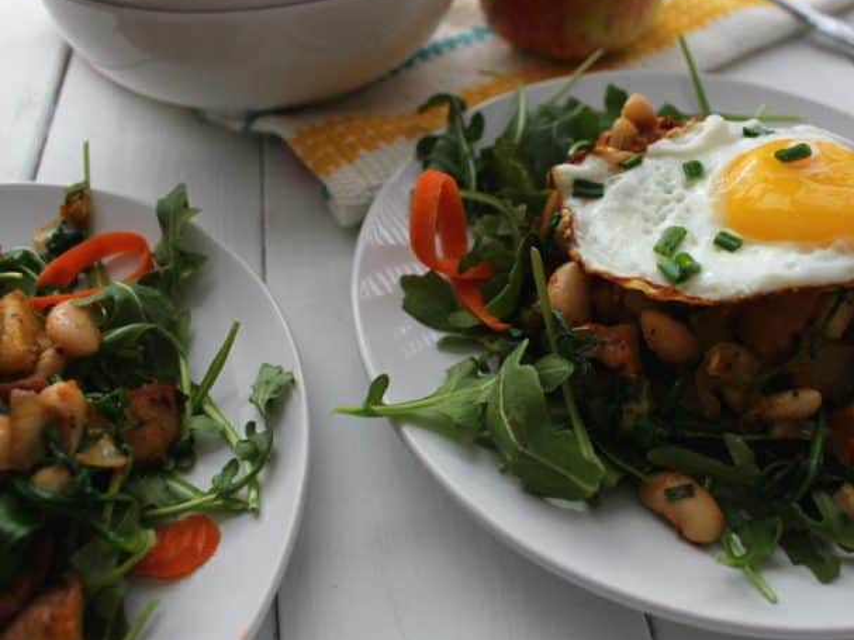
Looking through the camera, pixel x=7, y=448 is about 29.0cm away.
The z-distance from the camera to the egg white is 36.1cm.
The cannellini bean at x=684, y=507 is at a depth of 30.8cm.
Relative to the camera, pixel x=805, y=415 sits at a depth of 32.7cm.
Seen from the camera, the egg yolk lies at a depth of 34.2cm.
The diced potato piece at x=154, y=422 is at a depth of 31.5cm.
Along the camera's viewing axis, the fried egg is 34.7cm out.
